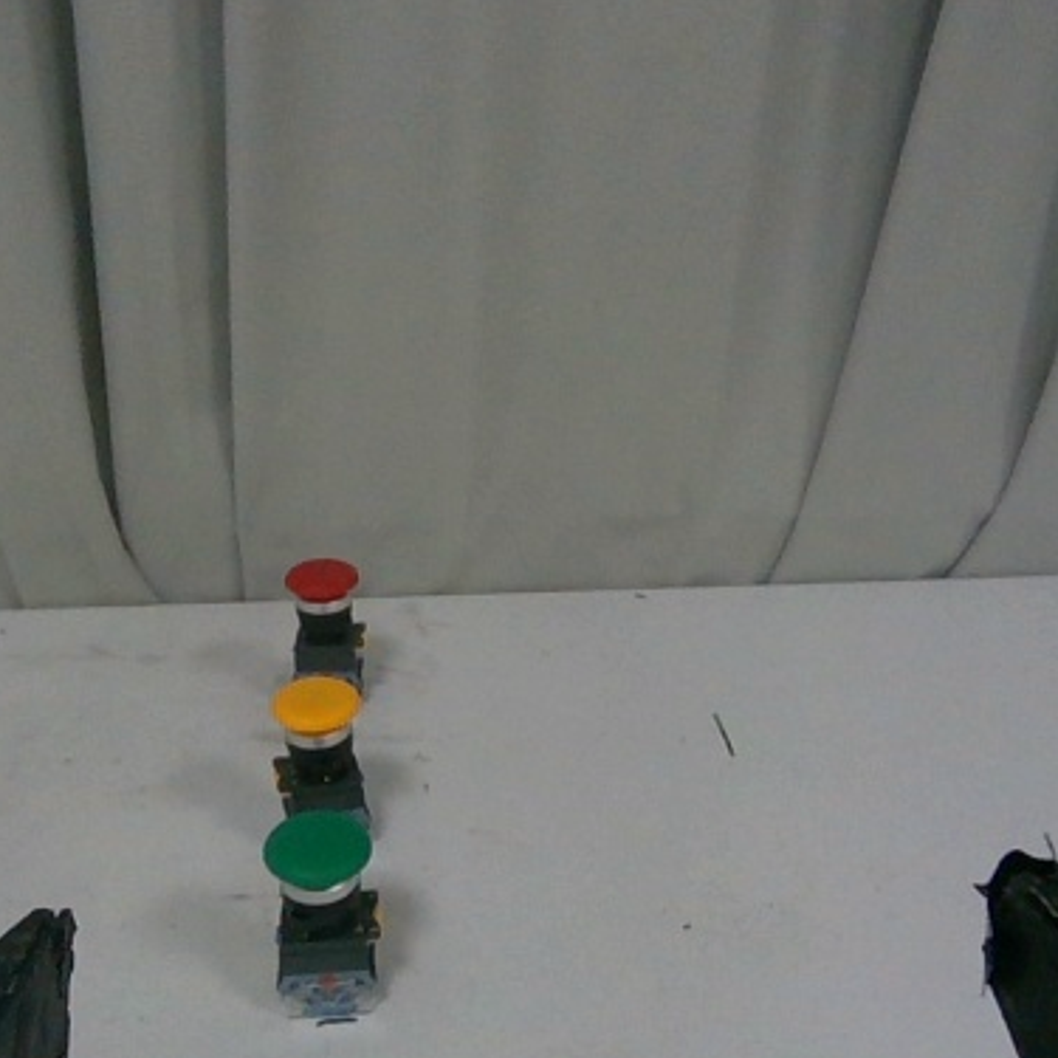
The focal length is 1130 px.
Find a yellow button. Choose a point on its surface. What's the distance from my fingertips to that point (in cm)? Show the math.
Where the fingertips would meet: at (483, 915), depth ~ 10.0 cm
Yellow button: at (314, 706), depth ~ 47.8 cm
Ahead = object depth - fingertip depth = 47.8 - 10.0 = 37.8 cm
Right of the fingertips ~ -4.2 cm
Down from the fingertips ~ -0.4 cm
Straight-line distance = sqrt(ahead**2 + right**2 + down**2) = sqrt(37.8**2 + (-4.2)**2 + (-0.4)**2) = 38.0 cm
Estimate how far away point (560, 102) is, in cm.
54.1
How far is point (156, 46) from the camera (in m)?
0.52
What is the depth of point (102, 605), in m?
0.72
